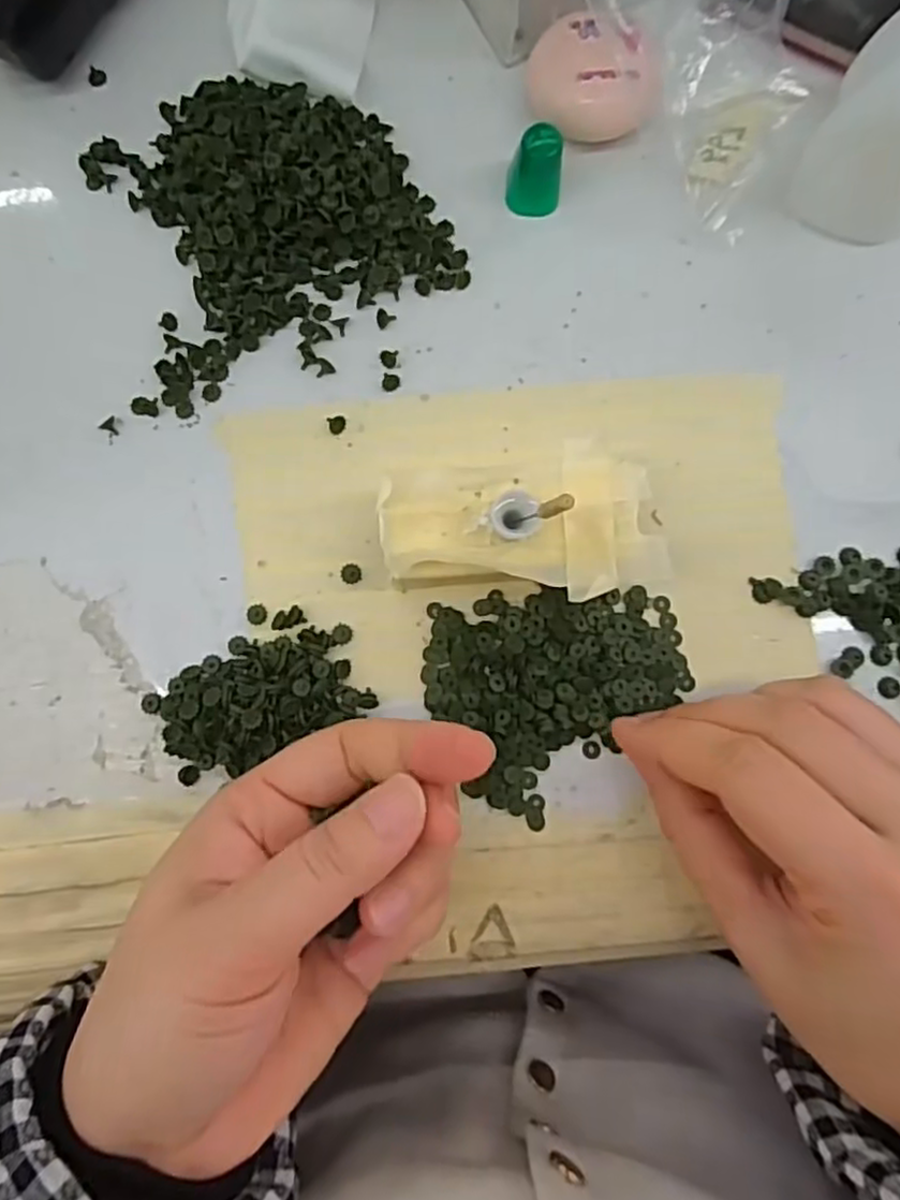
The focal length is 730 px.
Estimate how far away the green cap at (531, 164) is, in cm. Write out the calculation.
Edges: (538, 122), (530, 217)
Real size ≈ 3.5 cm
Size in the image = √((538 − 530)² + (217 − 122)²) = 95 px
Depth = focal length × real size ÷ size in the image = 730 × 3.5 ÷ 95 = 26.9 cm
